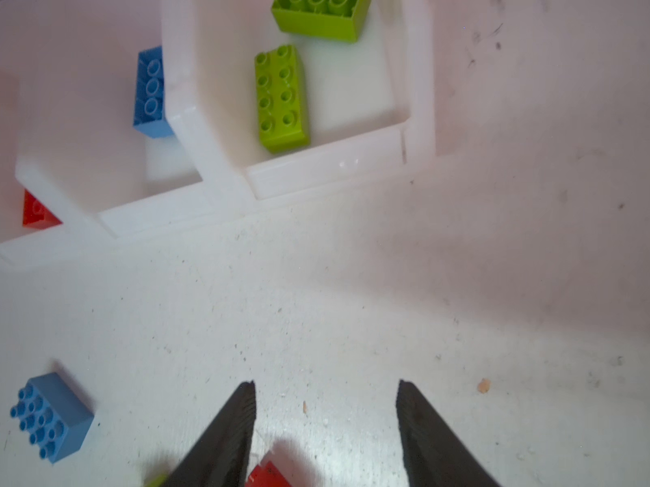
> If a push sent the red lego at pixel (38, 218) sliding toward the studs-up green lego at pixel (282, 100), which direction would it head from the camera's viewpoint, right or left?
right
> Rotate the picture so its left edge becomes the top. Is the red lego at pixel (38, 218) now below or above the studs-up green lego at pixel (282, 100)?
above
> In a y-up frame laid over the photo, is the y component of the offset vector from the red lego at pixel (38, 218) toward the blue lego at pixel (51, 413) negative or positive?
negative
